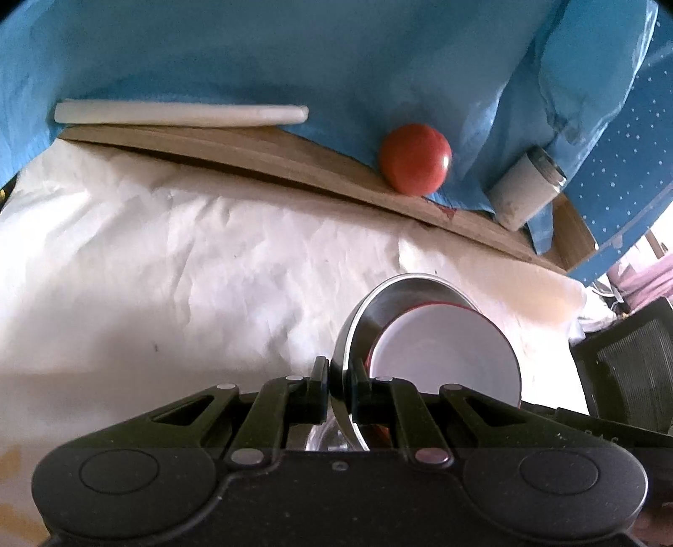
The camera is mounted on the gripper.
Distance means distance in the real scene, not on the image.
the spot at pixel [85, 325] to the spot at pixel [469, 380] straight line ... 25.0 centimetres.
true distance the spot at pixel [350, 43] to the spot at pixel [322, 104] ... 7.0 centimetres.
proximity winner the spot at pixel [469, 380] vs the spot at pixel [322, 104] ... The spot at pixel [469, 380].
farther-by the spot at pixel [350, 43] vs the spot at pixel [167, 410] ... 14.2 centimetres.
camera depth of the spot at pixel [398, 84] ... 24.4 centimetres.
